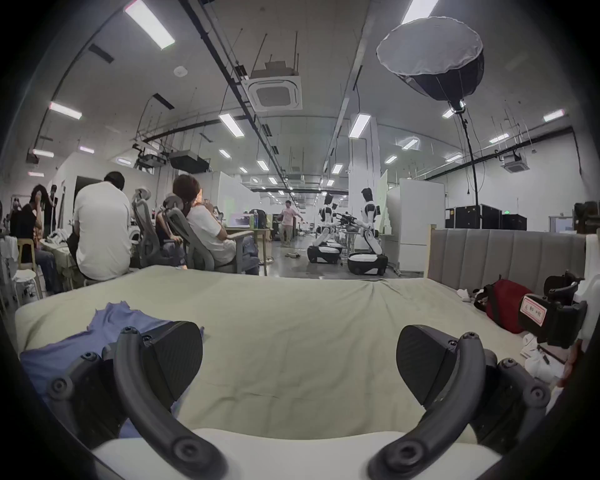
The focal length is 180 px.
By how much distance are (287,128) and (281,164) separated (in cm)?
193.0

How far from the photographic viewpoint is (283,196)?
7497 millimetres

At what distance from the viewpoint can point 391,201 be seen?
3430 mm

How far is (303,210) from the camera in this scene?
7.351 meters

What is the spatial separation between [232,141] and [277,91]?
4492 mm

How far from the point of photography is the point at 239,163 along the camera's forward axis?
7.210 m

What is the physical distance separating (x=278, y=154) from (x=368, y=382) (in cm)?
822.4

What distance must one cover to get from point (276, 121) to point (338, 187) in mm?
3708

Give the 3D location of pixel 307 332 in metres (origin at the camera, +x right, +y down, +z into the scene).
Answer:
(0.020, 0.273, 0.485)

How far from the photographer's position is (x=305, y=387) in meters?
0.273

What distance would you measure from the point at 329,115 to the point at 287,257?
4.921 m

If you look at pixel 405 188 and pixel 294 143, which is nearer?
pixel 405 188

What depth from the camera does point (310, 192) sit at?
7326 millimetres

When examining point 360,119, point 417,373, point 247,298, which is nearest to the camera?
point 417,373

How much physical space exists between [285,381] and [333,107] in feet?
20.743

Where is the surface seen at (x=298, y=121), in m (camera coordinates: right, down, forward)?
(-0.078, -4.351, 5.545)

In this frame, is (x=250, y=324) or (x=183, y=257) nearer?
(x=250, y=324)

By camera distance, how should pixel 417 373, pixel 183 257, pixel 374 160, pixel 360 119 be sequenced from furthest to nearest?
1. pixel 374 160
2. pixel 360 119
3. pixel 183 257
4. pixel 417 373

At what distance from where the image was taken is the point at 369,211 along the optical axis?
9.500ft

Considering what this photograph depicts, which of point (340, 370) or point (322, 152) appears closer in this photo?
point (340, 370)

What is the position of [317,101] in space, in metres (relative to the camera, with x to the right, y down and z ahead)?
(0.510, -4.282, 4.375)

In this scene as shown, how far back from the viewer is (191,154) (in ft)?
16.979

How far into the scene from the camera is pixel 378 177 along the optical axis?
555.1 cm
